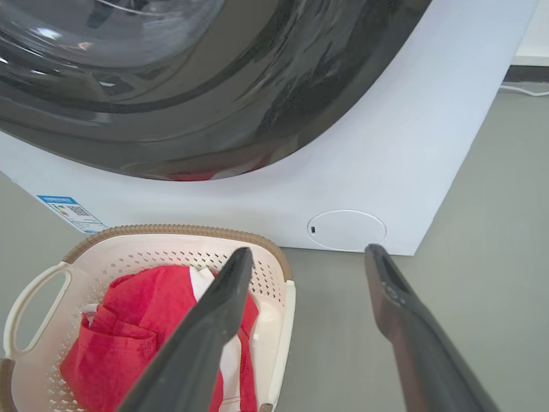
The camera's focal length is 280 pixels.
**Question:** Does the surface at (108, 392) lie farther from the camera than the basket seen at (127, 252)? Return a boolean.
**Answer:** false

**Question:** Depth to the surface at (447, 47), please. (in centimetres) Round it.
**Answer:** 16 cm

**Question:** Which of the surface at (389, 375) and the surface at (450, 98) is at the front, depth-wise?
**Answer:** the surface at (450, 98)

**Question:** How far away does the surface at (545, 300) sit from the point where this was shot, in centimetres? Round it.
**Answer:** 35 cm

